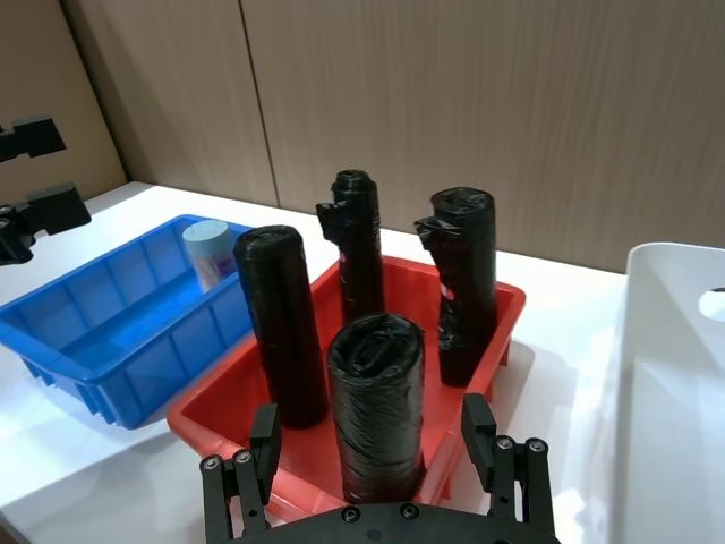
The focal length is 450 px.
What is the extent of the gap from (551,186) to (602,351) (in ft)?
0.63

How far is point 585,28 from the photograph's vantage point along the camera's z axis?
1.344 feet

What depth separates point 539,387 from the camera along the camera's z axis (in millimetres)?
378

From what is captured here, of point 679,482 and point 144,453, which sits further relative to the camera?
point 144,453

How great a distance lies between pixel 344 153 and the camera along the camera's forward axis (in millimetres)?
612

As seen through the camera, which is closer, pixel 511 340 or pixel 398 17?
pixel 511 340

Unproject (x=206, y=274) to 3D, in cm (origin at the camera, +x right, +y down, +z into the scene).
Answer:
(-16.9, 0.2, 49.0)

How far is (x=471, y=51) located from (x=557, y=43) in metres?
0.09

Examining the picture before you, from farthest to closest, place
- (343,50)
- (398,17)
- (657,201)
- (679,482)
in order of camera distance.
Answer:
(343,50) → (398,17) → (657,201) → (679,482)

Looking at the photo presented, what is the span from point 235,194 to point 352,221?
454 mm

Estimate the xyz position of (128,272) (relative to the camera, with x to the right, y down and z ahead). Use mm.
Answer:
(-260, 0, 499)

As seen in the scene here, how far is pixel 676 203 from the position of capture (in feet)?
1.46

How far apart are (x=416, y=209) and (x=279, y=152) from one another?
22.9cm

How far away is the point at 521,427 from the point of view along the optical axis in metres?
0.35

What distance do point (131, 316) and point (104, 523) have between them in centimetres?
23.9

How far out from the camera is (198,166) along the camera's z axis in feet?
2.54

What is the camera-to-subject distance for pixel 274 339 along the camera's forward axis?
0.31 m

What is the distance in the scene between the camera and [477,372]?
302mm

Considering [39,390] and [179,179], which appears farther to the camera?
[179,179]

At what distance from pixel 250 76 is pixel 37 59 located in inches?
14.83

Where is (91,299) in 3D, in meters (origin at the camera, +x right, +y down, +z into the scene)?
(-0.285, 0.029, 0.468)

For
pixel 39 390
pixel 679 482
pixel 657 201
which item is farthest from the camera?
pixel 657 201

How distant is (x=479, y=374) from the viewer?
300mm
